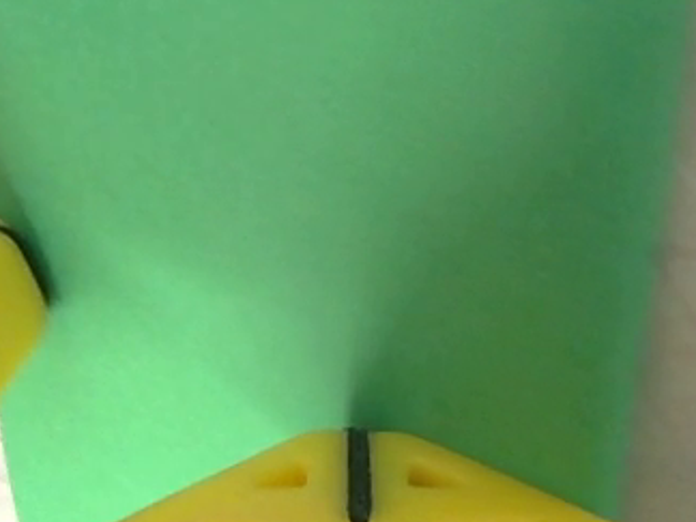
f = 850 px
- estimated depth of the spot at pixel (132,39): 88mm.
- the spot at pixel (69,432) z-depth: 133mm.
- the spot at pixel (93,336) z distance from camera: 117mm.
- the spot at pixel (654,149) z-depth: 64mm.
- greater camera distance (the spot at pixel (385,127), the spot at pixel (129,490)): The spot at pixel (129,490).
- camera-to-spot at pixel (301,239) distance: 88mm.
